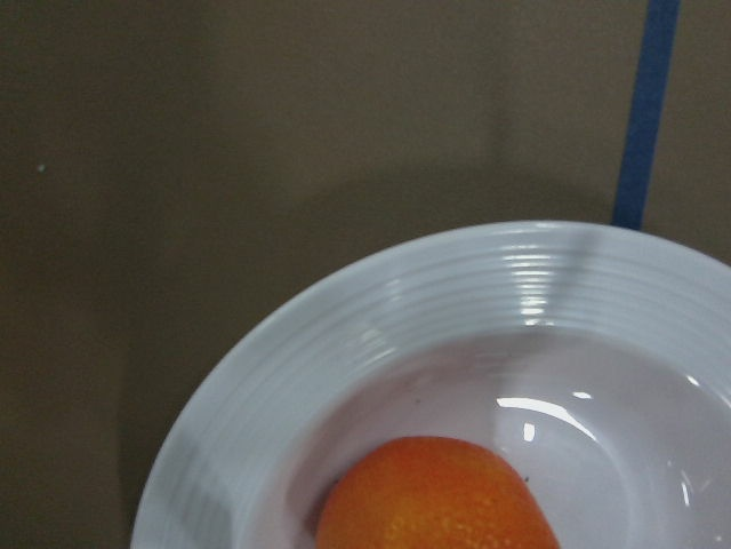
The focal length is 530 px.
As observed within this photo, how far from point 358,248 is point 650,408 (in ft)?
0.33

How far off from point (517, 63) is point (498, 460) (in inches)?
4.68

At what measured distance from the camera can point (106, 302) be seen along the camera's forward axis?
0.17m

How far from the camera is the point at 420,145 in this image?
164 millimetres

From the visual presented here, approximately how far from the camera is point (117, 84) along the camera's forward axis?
0.16m

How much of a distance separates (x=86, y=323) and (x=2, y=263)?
0.03 metres

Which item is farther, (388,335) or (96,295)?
(96,295)

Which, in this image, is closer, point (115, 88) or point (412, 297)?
point (412, 297)

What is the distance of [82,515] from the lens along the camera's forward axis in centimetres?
17.5

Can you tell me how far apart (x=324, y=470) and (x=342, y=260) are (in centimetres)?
6.4

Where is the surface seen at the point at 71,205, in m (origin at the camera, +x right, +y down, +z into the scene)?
(-0.090, -0.022, 0.161)

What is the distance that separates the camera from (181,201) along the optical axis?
0.16 meters

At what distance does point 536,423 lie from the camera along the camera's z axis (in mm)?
170

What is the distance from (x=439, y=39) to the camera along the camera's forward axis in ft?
0.52

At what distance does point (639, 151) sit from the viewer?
0.17 meters

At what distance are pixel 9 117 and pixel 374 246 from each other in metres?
0.12

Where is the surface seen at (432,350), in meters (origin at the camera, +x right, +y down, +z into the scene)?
(0.018, 0.020, 0.145)

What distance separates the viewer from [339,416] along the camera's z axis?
0.15 metres

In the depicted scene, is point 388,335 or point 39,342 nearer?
point 388,335

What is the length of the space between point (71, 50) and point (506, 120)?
0.13 metres

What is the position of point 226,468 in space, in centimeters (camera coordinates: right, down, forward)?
(-3.7, 5.1, 14.1)
